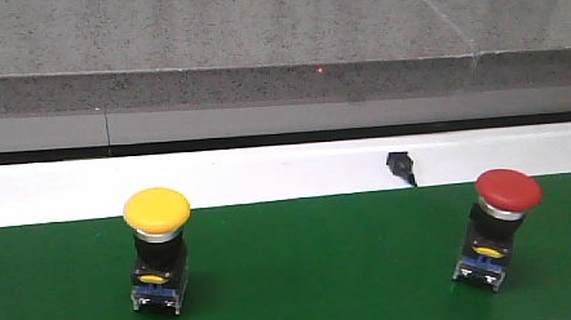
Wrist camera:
Tell me the width of the yellow button at [155, 210] in the real world. A rough figure will do. Tell me briefly. -> Around 4 centimetres across.
If you stretched a string from the red button at [508, 190] straight to the yellow button at [155, 210], how long would it be? A rough figure will do. Tell me briefly. -> Roughly 21 centimetres in a straight line.
What depth would a depth sensor at the camera report for the red button at [508, 190]? A rough figure will do. Tell me briefly. -> Approximately 38 centimetres.
